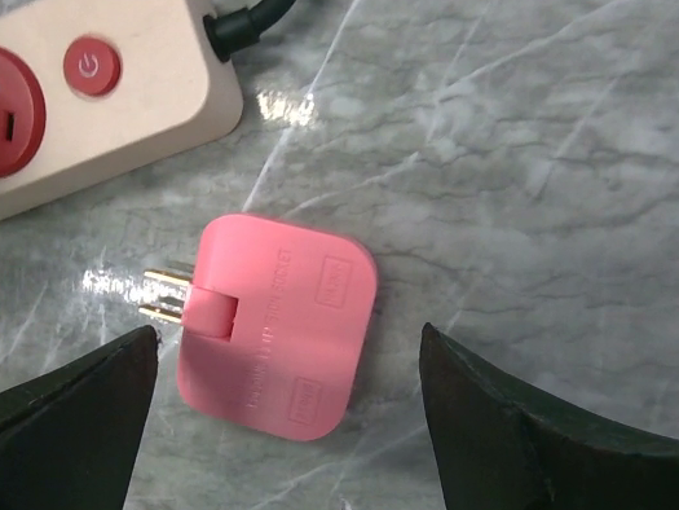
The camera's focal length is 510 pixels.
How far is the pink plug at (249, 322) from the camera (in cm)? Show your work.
Physical size ≈ 6.4 cm
Edge pixels: (225, 418), (276, 222)
Apparent size = √((276 - 225)² + (418 - 222)²) = 203 px
Depth = focal length · physical size / apparent size = 510 · 6.4 / 203 = 16.1 cm
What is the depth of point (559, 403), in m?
0.091
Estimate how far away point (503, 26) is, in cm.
14.6
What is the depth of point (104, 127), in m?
0.139
